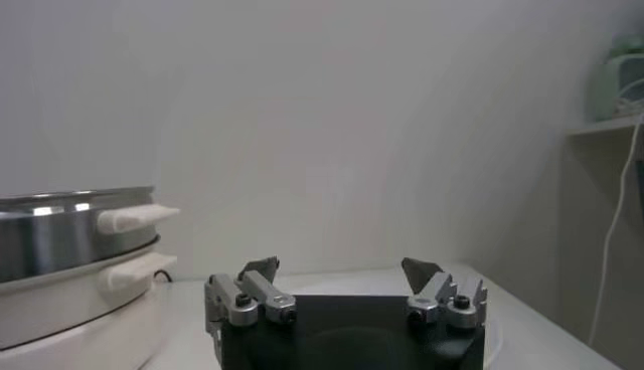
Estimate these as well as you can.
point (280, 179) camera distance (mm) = 745
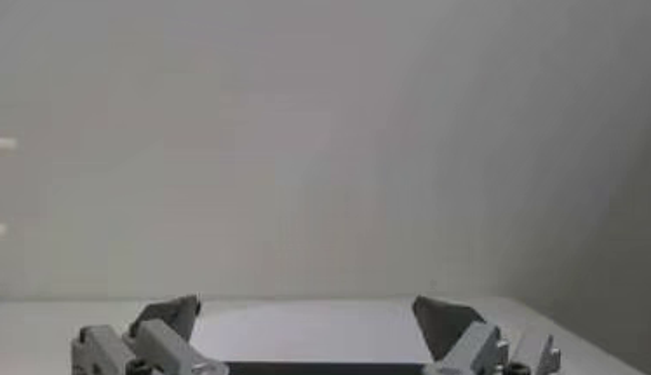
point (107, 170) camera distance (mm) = 711
